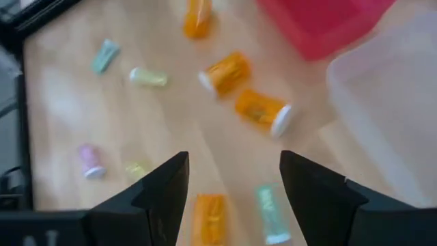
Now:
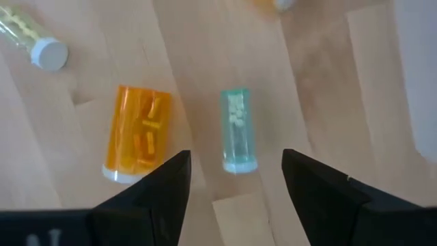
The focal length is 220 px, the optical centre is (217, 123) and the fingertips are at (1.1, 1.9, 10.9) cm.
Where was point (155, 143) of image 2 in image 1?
[217, 231]
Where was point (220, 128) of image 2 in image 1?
[259, 214]
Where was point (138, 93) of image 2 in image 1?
[205, 198]
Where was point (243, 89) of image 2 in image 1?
[268, 185]
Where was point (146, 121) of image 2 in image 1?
[210, 217]
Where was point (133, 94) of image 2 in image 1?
[202, 200]
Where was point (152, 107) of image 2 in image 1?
[213, 207]
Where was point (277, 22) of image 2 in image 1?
[279, 144]
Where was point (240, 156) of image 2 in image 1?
[275, 230]
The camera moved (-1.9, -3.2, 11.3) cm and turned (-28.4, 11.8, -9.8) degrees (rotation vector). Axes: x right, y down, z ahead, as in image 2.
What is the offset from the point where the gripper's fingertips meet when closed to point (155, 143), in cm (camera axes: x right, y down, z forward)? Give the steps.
Match in image 1: (217, 231)
Lens distortion: small
Corrected for the turn = (217, 231) rotated by (28.4, -11.8, 9.8) degrees = (165, 110)
Parallax in y = 110 - 143 = -33 px
Pixels from centre = 110 - 123 = -13 px
Depth = (focal length · move down - pixels from centre · move ahead) / parallax = (220 · (-3.2) - (-13) · 11.3) / (-33) = (-704 - (-146.9)) / (-33) = -557.1 / (-33) = 16.9 cm
Right of the camera = (x - centre x) · depth / focal length = (155 - 217) · 16.9 / 220 = -4.8 cm
Down from the camera = (y - centre y) · depth / focal length = (143 - 123) · 16.9 / 220 = 1.5 cm
Offset = (right, down, depth) - fingertips = (-4.8, 1.5, 16.9) - (1.1, 1.9, 10.9) = (-5.9, -0.4, 6.0) cm
If I closed now, would that point be between the fingertips? no
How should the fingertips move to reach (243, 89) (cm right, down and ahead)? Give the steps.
Match in image 1: (268, 185)
Lens distortion: small
Corrected for the turn = (268, 185) rotated by (28.4, -11.8, 9.8) degrees = (219, 77)
Parallax in x = 219 - 243 = -24 px
Pixels from centre = 219 - 217 = 2 px
Depth = (focal length · move right - pixels from centre · move ahead) / parallax = (220 · (-1.9) - 2 · 11.3) / (-24) = (-418 - 22.6) / (-24) = -440.6 / (-24) = 18.4 cm
Right of the camera = (x - centre x) · depth / focal length = (243 - 217) · 18.4 / 220 = 2.2 cm
Down from the camera = (y - centre y) · depth / focal length = (89 - 123) · 18.4 / 220 = -2.8 cm
Offset = (right, down, depth) - fingertips = (2.2, -2.8, 18.4) - (1.1, 1.9, 10.9) = (1.1, -4.7, 7.5) cm
If I closed now, would that point be between the fingertips? no
